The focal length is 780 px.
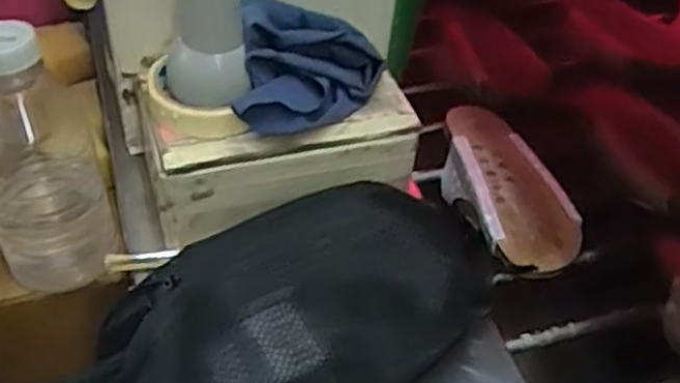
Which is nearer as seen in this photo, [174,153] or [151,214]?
[174,153]

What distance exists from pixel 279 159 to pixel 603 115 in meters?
0.34

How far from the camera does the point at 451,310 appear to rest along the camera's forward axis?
49.2cm

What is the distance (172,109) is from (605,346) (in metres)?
0.42

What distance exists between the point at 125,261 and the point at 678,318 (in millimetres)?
428

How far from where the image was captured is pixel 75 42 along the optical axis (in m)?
0.80

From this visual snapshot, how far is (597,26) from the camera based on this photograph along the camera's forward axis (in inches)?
37.46

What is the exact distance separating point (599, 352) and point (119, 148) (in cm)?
44.9

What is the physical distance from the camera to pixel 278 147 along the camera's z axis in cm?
55.2

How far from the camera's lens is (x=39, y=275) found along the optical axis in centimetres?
64.5

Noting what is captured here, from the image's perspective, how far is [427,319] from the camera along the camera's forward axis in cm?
47.8

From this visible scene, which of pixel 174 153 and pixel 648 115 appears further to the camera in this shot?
pixel 648 115

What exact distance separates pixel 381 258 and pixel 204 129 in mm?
155

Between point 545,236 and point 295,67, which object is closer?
point 295,67

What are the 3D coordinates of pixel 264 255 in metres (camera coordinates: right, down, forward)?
(-0.047, 0.039, 0.483)

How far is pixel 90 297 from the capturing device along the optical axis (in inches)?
26.01

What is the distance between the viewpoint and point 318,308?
47.2 centimetres

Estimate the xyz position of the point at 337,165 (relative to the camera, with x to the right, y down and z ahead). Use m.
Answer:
(-0.002, -0.019, 0.568)

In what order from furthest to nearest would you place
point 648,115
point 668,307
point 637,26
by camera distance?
point 637,26, point 648,115, point 668,307

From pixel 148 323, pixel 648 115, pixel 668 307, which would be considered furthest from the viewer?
pixel 648 115

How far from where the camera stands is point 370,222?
1.640 ft

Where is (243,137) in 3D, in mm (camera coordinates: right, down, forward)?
(-68, -38, 546)

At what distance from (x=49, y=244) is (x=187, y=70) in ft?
0.62
